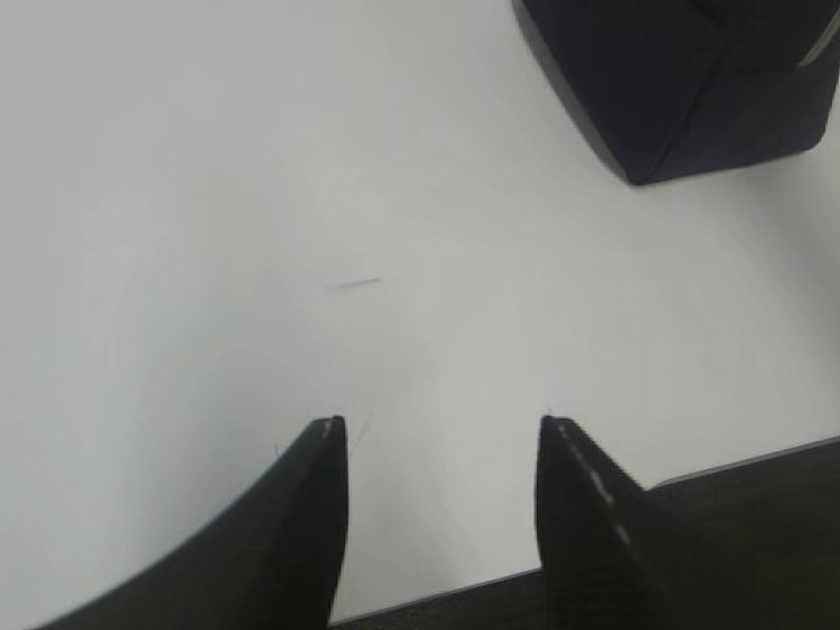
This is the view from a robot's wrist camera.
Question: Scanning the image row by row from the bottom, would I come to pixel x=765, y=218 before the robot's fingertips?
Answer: no

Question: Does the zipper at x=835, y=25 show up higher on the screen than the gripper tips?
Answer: yes

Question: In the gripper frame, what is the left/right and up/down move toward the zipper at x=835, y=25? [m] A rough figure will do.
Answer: right: 0.22 metres / up: 0.08 metres

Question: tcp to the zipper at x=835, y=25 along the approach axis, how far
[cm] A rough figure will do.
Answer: 29 centimetres

